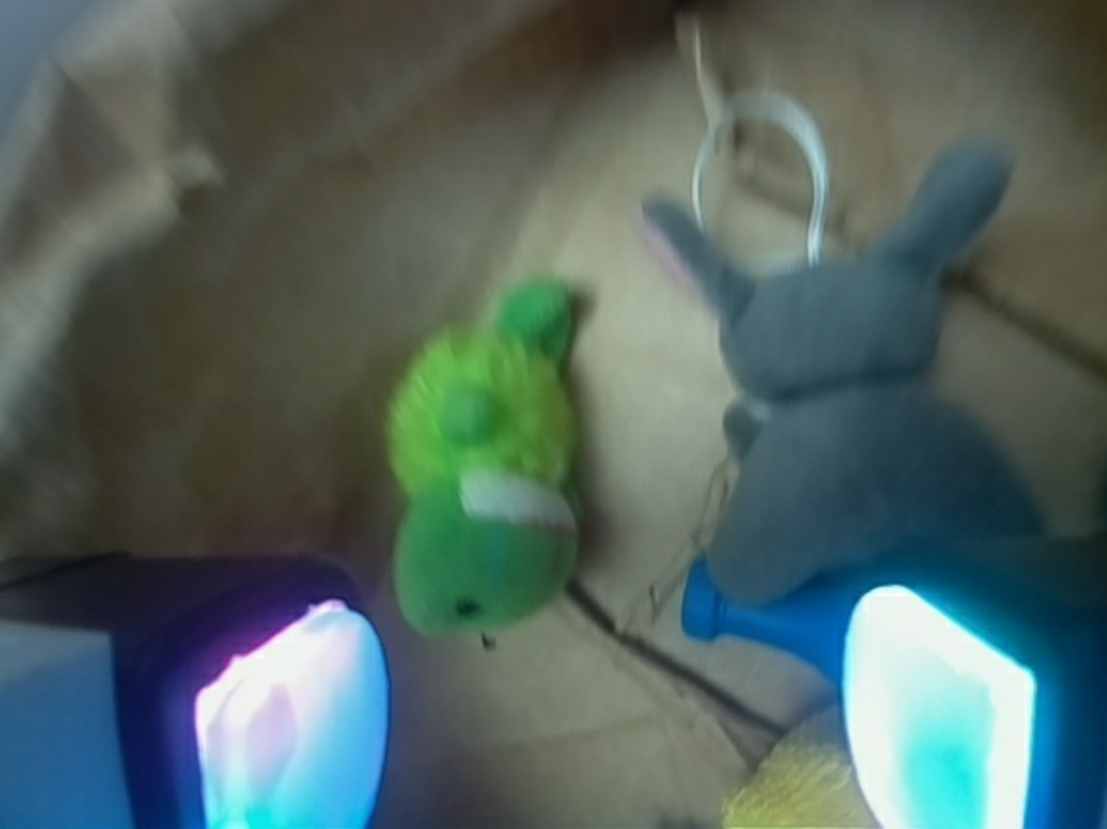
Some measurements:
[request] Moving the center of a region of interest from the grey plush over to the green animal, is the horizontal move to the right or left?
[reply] left
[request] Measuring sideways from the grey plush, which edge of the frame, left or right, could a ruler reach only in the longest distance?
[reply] left
